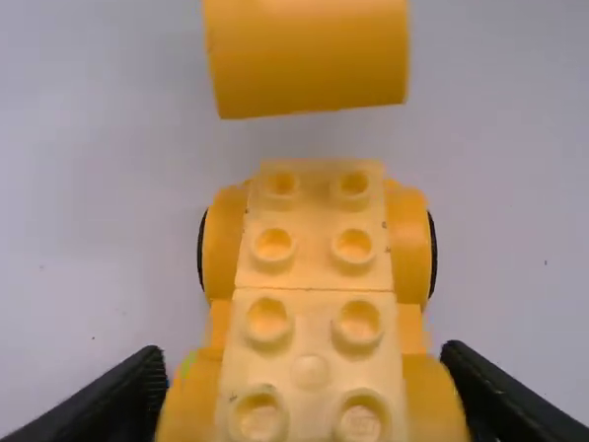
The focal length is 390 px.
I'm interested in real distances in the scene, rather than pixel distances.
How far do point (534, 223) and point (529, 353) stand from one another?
4.7cm

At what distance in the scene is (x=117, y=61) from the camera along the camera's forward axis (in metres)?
0.203

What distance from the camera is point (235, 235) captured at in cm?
9.3

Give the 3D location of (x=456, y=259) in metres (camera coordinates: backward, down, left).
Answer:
(-0.122, 0.012, -0.052)

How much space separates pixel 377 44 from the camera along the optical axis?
0.219 ft

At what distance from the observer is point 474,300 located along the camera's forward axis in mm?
113

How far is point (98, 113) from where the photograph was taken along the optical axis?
6.97 inches

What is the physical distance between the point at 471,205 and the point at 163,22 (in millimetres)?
201

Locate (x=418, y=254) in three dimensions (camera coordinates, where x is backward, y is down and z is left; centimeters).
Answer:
(-8.8, 0.8, -2.8)

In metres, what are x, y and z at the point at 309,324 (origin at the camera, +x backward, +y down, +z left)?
(-0.071, 0.019, -0.003)

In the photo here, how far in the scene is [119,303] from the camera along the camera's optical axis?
119 millimetres

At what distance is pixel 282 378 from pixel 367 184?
0.153ft

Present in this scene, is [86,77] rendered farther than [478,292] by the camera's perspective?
Yes

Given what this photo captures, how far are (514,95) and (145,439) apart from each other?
189mm

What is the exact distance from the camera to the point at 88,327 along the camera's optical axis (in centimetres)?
11.5

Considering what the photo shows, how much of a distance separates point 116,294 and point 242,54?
8.8 centimetres

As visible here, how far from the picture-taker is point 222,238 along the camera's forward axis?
9.3cm

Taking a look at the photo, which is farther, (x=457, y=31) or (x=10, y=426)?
(x=457, y=31)

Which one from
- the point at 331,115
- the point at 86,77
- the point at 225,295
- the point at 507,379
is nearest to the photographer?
the point at 507,379

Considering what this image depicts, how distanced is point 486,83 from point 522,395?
0.154 meters

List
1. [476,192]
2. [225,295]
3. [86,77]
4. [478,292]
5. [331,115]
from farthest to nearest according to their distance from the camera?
[86,77], [331,115], [476,192], [478,292], [225,295]

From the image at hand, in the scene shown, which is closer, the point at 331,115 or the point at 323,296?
the point at 323,296

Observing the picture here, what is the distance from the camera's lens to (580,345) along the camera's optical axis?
0.104 m
